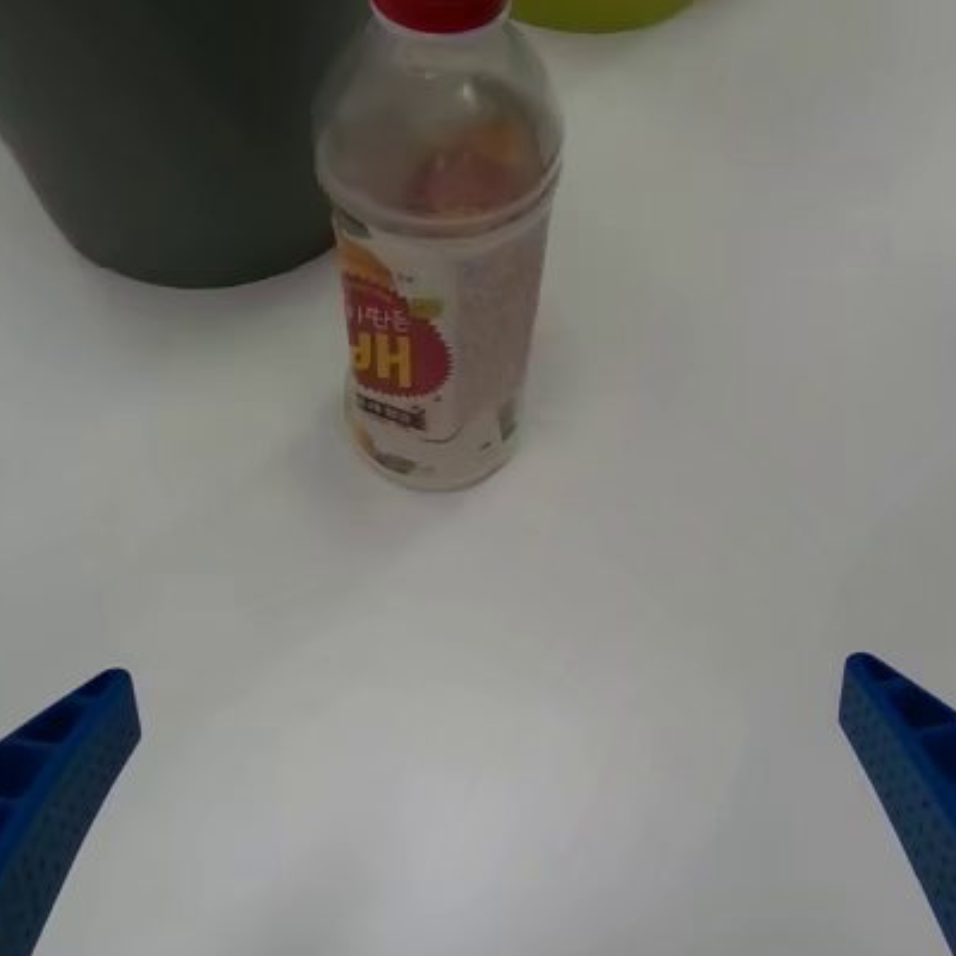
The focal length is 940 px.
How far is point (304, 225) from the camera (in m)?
0.400
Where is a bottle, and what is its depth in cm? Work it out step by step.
Pixel: (436, 194)
Opposite edges: (317, 159), (550, 198)
Size in the image = √((550 − 317)² + (198 − 159)²) = 236 px
Actual size ≈ 6.2 cm
Distance from the camera = focal length × actual size / size in the image = 940 × 6.2 / 236 = 24.7 cm
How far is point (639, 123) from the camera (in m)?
0.474
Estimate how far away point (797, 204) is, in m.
0.447
